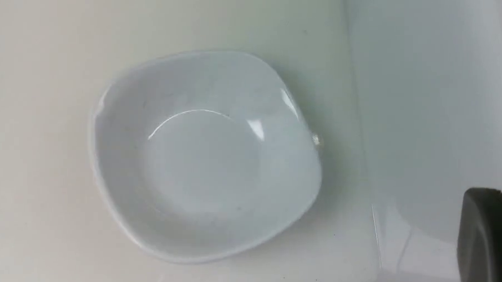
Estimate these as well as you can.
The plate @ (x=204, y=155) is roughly 5.3 inches across.
